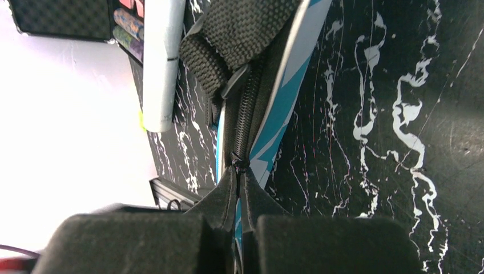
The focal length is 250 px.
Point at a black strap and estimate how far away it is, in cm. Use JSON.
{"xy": [236, 42], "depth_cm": 11.4}
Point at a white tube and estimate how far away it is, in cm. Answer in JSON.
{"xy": [164, 11], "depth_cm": 41.4}
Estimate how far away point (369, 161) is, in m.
0.259
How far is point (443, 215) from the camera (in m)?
0.220
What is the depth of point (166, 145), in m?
0.677
